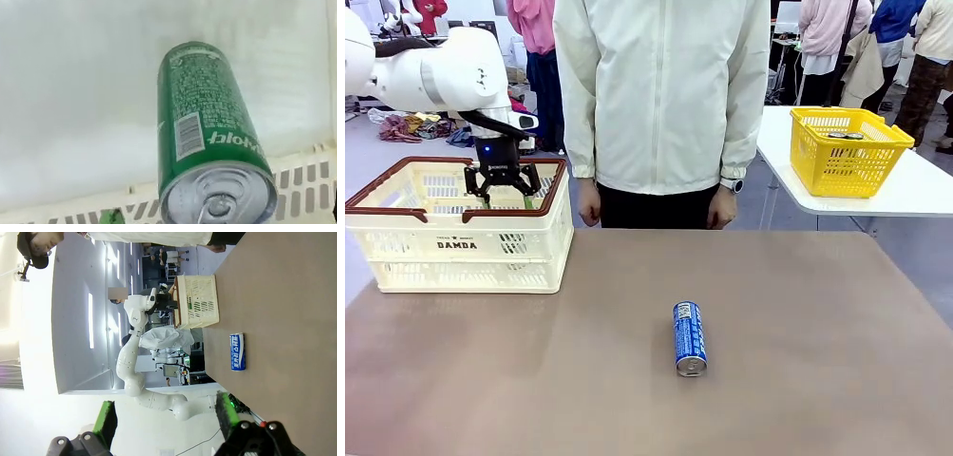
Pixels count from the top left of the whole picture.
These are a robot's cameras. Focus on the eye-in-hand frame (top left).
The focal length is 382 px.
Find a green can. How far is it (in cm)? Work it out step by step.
Pixel: (207, 133)
Edges: (157, 143), (259, 142)
Size in pixels = √((259 − 157)² + (143 − 142)²) = 102 px
Actual size ≈ 4.9 cm
Depth = focal length × actual size / size in pixels = 382 × 4.9 / 102 = 18.4 cm
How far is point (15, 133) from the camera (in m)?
0.28
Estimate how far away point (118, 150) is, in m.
0.30
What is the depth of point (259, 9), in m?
0.25
